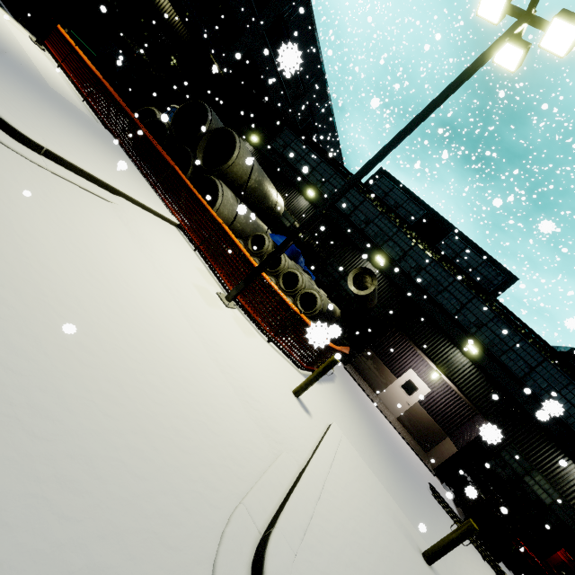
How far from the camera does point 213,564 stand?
101 inches

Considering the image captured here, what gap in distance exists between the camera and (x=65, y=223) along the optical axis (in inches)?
183

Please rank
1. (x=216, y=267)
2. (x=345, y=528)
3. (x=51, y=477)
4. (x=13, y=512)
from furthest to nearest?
(x=216, y=267), (x=345, y=528), (x=51, y=477), (x=13, y=512)

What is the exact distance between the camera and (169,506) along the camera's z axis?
2656mm

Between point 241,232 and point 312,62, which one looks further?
point 312,62

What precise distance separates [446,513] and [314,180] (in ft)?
56.1

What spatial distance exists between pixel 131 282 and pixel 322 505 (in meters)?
4.59

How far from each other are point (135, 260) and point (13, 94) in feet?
15.2

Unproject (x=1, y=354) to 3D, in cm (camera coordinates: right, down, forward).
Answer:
(-246, 58, 247)

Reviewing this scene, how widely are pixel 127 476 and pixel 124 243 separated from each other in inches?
179

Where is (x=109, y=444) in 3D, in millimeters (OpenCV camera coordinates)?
(-1632, 1435, 2631)

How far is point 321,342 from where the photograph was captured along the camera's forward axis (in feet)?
5.74

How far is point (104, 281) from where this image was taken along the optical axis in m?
4.34

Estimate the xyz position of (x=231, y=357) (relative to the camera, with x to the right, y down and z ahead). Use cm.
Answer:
(-110, 136, 561)

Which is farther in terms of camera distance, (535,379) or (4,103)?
(535,379)

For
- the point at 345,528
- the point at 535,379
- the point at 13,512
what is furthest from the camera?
the point at 535,379

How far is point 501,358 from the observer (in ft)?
44.4

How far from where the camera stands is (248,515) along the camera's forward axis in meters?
3.21

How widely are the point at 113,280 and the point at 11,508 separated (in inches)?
128

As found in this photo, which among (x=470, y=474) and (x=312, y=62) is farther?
(x=312, y=62)

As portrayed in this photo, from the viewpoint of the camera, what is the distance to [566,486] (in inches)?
473

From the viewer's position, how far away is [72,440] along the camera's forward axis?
7.91 ft

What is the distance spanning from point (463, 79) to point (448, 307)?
1059 cm
